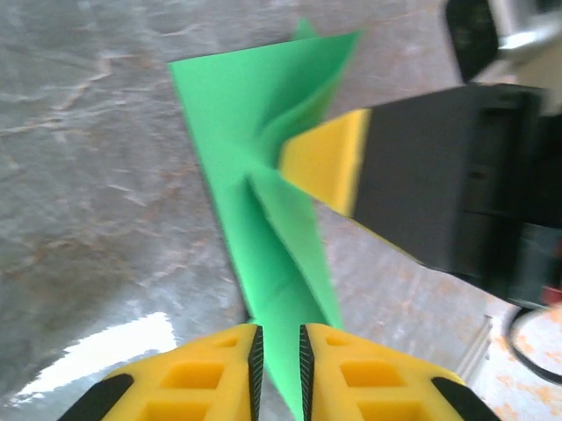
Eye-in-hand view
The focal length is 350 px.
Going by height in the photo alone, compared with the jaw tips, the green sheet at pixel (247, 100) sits higher.
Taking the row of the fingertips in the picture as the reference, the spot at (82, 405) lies below it.
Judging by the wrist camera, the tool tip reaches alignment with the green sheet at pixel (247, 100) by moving up.
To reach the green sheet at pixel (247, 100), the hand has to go left.
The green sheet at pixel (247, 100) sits 12.8 centimetres from the camera.
